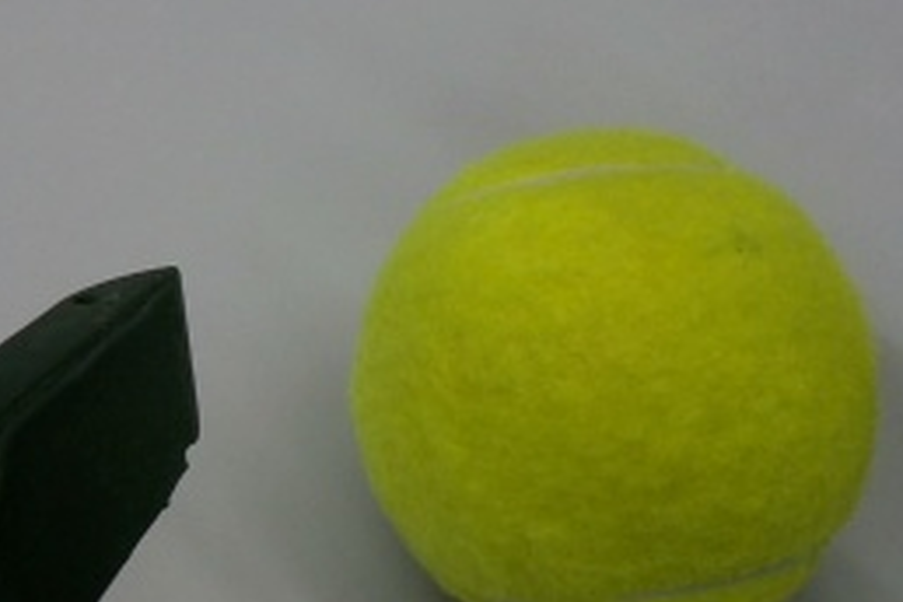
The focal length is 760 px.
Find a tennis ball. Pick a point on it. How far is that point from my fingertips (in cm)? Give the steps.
Where the fingertips would meet: pixel (555, 292), depth ≈ 11.2 cm
Tennis ball: pixel (614, 369), depth ≈ 7.1 cm
Ahead = object depth - fingertip depth = 7.1 - 11.2 = -4.1 cm
Right of the fingertips ≈ 0.2 cm
Down from the fingertips ≈ 0.5 cm
Total distance = sqrt(ahead^2 + right^2 + down^2) = sqrt((-4.1)^2 + 0.2^2 + 0.5^2) = 4.1 cm
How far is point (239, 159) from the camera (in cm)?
16.2
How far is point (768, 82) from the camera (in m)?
0.166
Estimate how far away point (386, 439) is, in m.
0.084
